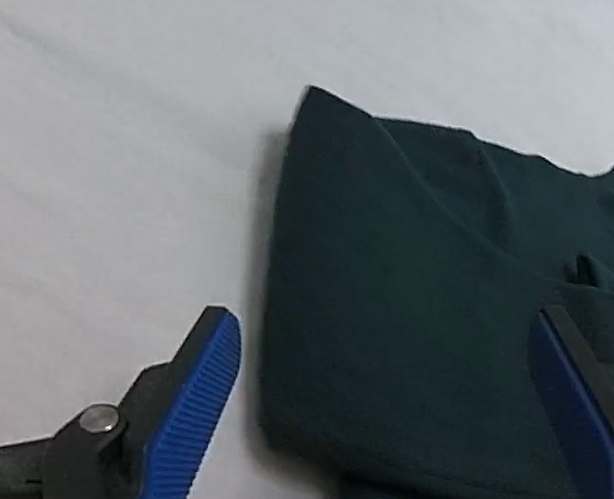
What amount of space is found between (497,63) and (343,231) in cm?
28.5

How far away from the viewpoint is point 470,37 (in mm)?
418

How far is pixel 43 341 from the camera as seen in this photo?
16.0 centimetres

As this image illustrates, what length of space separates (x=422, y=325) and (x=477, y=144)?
0.134 m

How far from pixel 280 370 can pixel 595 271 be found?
0.199 metres

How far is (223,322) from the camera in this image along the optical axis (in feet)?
0.389

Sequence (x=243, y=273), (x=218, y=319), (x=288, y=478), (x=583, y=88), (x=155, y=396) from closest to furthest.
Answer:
1. (x=155, y=396)
2. (x=218, y=319)
3. (x=288, y=478)
4. (x=243, y=273)
5. (x=583, y=88)

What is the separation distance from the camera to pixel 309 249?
0.212 metres

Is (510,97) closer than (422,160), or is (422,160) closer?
(422,160)

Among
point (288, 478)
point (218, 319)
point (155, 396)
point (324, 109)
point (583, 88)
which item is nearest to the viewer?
point (155, 396)

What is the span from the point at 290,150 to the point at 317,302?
2.80 inches

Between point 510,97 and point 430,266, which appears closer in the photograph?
point 430,266

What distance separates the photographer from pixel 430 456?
0.605ft

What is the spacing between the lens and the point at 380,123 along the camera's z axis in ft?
0.913

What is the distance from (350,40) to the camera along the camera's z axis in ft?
1.081

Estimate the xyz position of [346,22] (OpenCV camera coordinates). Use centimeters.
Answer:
(2.5, -15.6, 34.1)

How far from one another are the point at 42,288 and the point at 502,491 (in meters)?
0.184

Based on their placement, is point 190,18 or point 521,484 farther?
point 190,18

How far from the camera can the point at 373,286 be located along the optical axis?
21.6 cm

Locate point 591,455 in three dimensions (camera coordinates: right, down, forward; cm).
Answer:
(4.6, 3.7, 7.6)

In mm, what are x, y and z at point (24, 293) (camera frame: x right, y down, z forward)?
(-97, 18, 165)

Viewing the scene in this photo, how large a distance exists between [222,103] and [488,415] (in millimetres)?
187

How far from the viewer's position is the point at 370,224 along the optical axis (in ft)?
0.748
